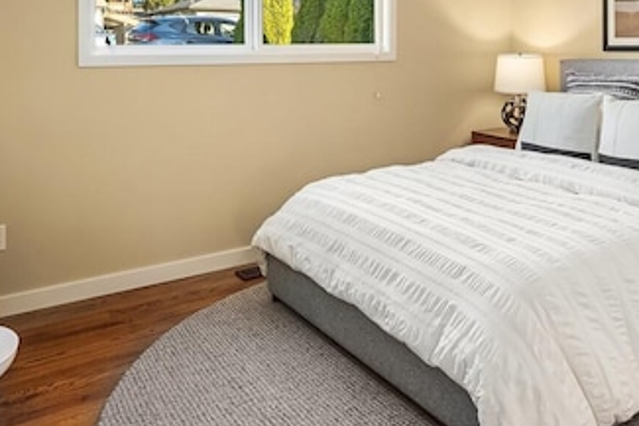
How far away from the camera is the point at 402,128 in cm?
457

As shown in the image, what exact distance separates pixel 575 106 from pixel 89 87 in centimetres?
254

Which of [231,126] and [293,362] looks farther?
[231,126]

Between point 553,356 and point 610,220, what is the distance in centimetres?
73

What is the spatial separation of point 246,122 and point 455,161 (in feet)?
4.13

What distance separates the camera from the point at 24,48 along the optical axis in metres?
3.36

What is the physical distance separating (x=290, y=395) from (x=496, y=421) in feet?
3.13

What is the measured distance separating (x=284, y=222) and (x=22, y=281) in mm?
1398

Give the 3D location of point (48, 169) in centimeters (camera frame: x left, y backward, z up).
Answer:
(133, -351, 22)

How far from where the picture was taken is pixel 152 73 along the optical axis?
3.69 m

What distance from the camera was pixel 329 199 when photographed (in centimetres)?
302

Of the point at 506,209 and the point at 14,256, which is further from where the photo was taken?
the point at 14,256

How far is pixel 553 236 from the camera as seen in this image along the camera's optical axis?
2.25 m

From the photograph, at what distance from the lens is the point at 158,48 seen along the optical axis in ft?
12.3

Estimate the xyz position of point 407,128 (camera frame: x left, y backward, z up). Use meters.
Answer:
(-0.62, -4.60, 0.59)

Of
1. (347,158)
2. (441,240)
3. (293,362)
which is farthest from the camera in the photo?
(347,158)

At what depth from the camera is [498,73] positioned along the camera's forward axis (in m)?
4.60

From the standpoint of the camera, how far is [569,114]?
352 cm

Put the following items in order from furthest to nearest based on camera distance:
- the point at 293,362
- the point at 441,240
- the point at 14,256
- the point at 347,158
the point at 347,158
the point at 14,256
the point at 293,362
the point at 441,240

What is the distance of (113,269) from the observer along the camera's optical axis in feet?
12.4

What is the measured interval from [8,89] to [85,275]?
1015mm

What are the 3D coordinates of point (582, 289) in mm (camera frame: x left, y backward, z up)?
(-813, -2030, -236)

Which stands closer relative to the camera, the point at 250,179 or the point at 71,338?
the point at 71,338
